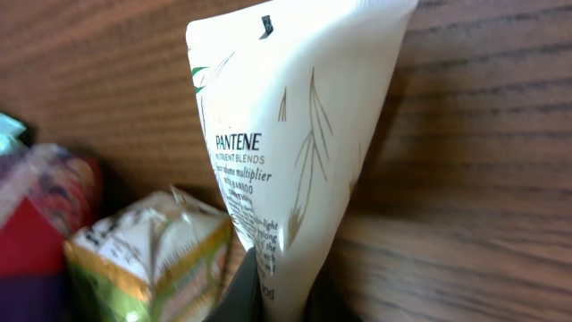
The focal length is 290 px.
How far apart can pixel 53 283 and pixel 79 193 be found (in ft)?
0.170

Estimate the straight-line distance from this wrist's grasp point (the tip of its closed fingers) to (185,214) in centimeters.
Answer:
4.5

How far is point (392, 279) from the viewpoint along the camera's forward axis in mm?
113

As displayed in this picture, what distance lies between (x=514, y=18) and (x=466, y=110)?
0.028 m

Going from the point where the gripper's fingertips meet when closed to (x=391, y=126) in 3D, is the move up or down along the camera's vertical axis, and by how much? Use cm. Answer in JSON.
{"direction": "up", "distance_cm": 4.6}

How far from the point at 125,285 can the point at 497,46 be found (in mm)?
134

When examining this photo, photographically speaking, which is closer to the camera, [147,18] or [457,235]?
[457,235]

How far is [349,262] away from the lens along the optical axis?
4.66 inches

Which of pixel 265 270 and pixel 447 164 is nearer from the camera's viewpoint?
pixel 265 270

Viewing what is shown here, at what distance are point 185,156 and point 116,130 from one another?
1.78 inches

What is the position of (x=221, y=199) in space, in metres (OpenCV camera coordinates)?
(-0.029, 0.019, 0.136)

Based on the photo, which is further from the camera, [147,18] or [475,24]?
[147,18]

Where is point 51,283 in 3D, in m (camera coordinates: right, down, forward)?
(-0.071, 0.038, 0.088)

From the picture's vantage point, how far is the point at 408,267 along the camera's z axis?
4.34 inches

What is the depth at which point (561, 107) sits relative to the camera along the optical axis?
83 millimetres

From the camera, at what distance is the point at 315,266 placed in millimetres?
73

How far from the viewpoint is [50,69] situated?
160 mm

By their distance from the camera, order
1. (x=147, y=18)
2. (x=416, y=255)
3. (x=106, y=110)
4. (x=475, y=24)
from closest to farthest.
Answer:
(x=475, y=24) → (x=416, y=255) → (x=147, y=18) → (x=106, y=110)

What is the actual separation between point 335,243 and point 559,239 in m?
0.072

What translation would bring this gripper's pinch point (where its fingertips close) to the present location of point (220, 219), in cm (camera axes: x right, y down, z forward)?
(-2.7, -0.9, 3.2)

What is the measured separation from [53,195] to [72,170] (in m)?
0.025

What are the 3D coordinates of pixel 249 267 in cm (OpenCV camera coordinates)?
(-0.9, 2.9, 7.8)

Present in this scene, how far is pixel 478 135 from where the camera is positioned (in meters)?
0.092

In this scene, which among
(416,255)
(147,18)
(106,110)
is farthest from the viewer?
(106,110)

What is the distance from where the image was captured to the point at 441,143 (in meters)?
0.096

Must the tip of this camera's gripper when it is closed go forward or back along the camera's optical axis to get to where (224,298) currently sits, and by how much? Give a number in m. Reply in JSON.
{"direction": "back", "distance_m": 0.032}

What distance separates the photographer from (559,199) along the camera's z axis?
0.288 ft
